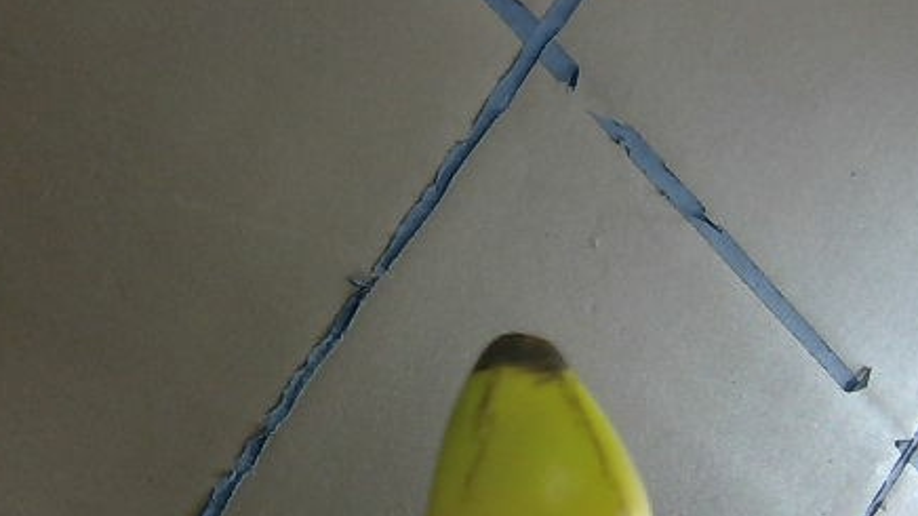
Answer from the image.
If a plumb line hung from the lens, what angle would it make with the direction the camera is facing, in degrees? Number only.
38
